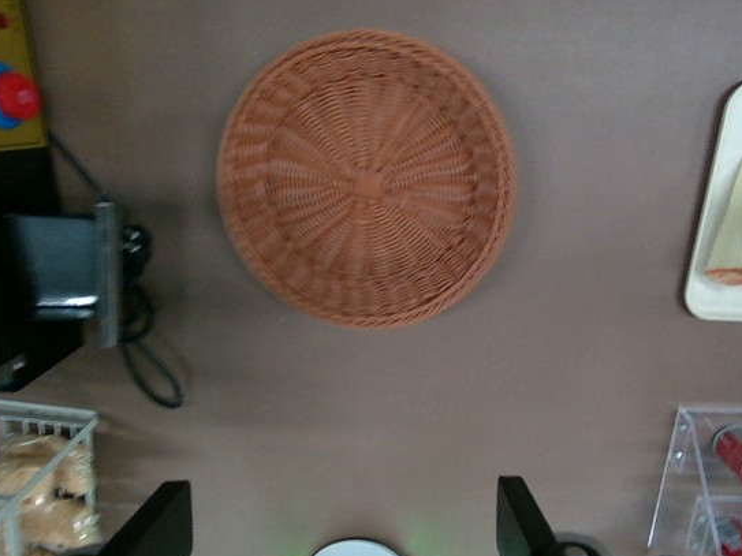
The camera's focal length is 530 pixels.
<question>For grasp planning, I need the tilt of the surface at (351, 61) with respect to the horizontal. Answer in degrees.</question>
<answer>Around 52°.</answer>
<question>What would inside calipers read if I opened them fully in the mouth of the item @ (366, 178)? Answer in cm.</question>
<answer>Around 27.8 cm.</answer>
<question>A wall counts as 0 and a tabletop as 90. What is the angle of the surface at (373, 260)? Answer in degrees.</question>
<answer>Around 86°.</answer>
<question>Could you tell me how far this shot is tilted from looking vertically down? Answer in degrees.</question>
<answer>Around 18°.</answer>
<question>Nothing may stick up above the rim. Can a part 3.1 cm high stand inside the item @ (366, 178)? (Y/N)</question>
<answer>Y.</answer>
